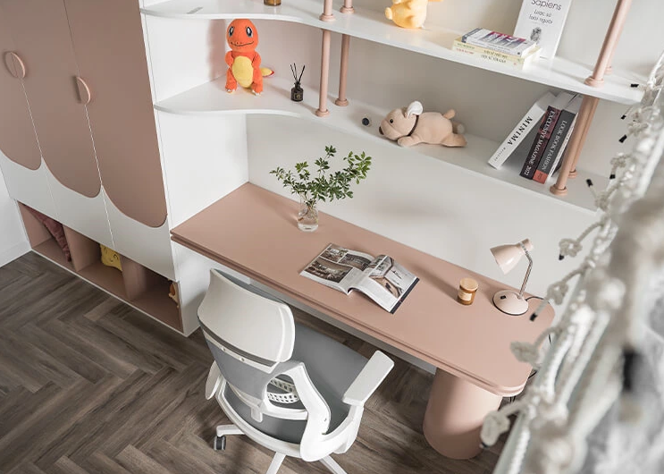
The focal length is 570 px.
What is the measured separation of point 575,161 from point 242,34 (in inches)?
51.6

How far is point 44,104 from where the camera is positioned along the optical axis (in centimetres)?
256

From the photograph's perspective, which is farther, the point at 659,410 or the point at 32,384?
the point at 32,384

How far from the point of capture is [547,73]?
5.50 ft

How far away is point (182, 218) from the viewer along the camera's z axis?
8.42 ft

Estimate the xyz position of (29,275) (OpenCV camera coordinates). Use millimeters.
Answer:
(-1716, 215, 3202)

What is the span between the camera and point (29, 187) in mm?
3020

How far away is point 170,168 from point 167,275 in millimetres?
582

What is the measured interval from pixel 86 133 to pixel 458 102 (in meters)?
1.61

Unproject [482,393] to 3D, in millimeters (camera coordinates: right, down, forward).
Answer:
(562, 584, 2131)

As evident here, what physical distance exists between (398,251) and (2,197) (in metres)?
2.24

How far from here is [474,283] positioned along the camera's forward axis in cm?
216

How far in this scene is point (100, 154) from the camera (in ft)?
8.35

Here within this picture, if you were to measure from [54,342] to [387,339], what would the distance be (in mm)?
1746

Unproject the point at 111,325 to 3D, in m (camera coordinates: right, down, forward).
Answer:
(-1.14, 0.45, 2.91)

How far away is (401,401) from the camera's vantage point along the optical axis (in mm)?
2611

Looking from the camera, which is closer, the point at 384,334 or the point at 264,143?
the point at 384,334

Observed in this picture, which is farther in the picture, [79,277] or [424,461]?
[79,277]

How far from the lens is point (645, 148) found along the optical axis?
561 mm

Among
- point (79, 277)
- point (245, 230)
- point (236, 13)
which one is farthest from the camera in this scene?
point (79, 277)

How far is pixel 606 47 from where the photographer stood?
1.57 m

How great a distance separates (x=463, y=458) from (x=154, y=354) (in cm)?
151

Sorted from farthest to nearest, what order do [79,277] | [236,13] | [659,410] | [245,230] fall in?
1. [79,277]
2. [245,230]
3. [236,13]
4. [659,410]
